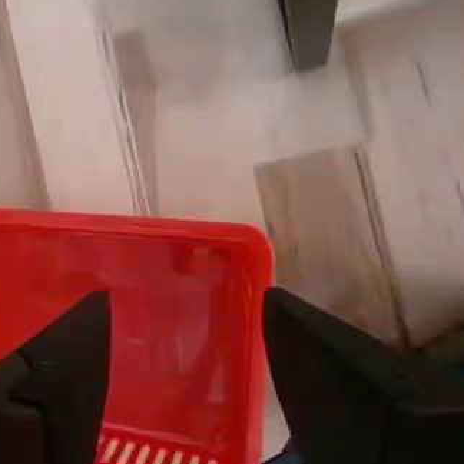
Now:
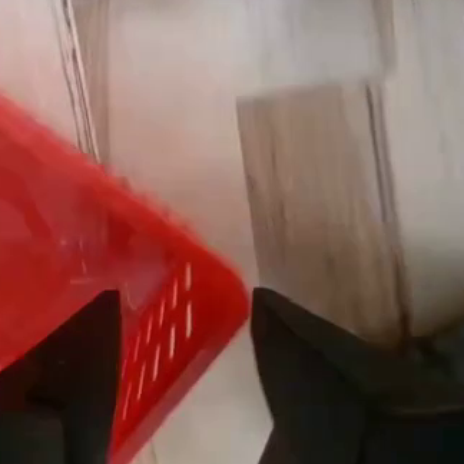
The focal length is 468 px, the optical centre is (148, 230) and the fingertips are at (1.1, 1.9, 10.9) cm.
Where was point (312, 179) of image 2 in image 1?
[318, 224]
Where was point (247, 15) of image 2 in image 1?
[257, 104]
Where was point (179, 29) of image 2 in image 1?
[208, 117]
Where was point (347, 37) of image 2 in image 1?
[335, 116]
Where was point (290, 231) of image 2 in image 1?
[303, 268]
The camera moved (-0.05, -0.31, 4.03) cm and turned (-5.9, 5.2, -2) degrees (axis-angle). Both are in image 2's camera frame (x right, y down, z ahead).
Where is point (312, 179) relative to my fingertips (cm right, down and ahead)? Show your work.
Same point in image 1: (318, 224)
Lens distortion: small
With the camera's turn undone = (318, 224) rotated by (5.9, -5.2, 2) degrees = (273, 181)
Shift in x = 273 - 312 = -39 px
Pixels from centre = 273 - 148 = 125 px
Depth = (focal length · move right - pixels from centre · move ahead) / shift = (468 · (-0.05) - 125 · 4.03) / (-39) = (-23.4 - 503.75) / (-39) = -527.15 / (-39) = 13.5 cm
Right of the camera = (x - centre x) · depth / focal length = (312 - 148) · 13.5 / 468 = 4.7 cm
Down from the camera = (y - centre y) · depth / focal length = (179 - 230) · 13.5 / 468 = -1.5 cm
From the fingertips = (right, down, depth) - fingertips = (4.7, -1.5, 13.5) - (1.1, 1.9, 10.9) = (3.6, -3.4, 2.6) cm
Between the fingers? no
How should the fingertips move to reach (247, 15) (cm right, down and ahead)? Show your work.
Same point in image 1: (257, 104)
Lens distortion: small
With the camera's turn undone = (257, 104) rotated by (5.9, -5.2, 2) degrees = (221, 57)
Shift in y = 57 - 15 = 42 px
Pixels from centre = 57 - 230 = -173 px
Depth = (focal length · move down - pixels from centre · move ahead) / shift = (468 · (-0.31) - (-173) · 4.03) / 42 = (-145.08 - (-697.19)) / 42 = 552.11 / 42 = 13.1 cm
Right of the camera = (x - centre x) · depth / focal length = (247 - 148) · 13.1 / 468 = 2.8 cm
Down from the camera = (y - centre y) · depth / focal length = (15 - 230) · 13.1 / 468 = -6.0 cm
From the fingertips = (right, down, depth) - fingertips = (2.8, -6.0, 13.1) - (1.1, 1.9, 10.9) = (1.7, -7.9, 2.2) cm
Between the fingers? no
